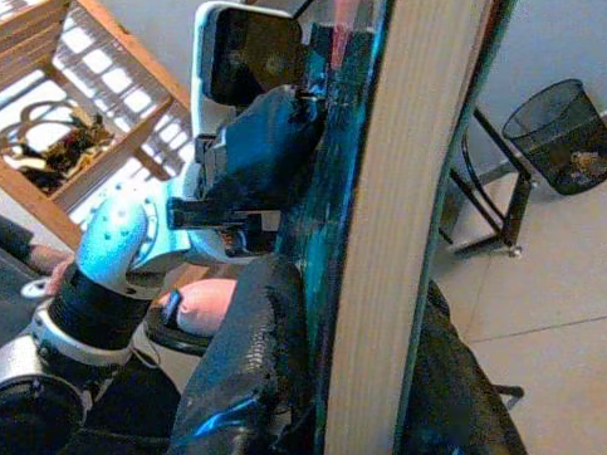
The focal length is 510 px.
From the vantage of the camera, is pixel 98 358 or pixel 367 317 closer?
pixel 367 317

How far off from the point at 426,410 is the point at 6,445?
334mm

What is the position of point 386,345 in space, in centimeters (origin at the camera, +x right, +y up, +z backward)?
(0.9, -1.3, -5.7)

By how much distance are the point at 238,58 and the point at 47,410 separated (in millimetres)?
244

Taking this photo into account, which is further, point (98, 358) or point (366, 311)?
point (98, 358)

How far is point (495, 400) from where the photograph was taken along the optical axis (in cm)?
6.6

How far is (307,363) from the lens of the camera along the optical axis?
0.221ft

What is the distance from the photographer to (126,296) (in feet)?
1.009

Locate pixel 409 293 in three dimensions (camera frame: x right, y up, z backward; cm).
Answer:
(1.2, -0.7, -5.7)

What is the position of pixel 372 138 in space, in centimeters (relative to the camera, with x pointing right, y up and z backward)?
(0.8, 1.0, -5.6)

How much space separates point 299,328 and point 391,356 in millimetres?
17

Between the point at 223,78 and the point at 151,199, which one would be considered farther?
the point at 151,199

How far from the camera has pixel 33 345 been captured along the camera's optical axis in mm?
321

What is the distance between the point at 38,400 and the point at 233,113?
218 millimetres

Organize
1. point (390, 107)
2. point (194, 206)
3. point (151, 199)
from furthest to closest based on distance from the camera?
point (151, 199) → point (194, 206) → point (390, 107)

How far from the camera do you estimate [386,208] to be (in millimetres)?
57

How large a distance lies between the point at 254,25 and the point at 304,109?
0.125 metres

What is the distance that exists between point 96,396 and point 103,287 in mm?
90

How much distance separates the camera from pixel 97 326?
31.0cm

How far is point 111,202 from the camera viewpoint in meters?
0.299

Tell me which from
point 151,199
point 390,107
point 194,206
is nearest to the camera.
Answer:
point 390,107

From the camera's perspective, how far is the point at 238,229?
205mm

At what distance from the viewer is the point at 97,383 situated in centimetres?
33.2
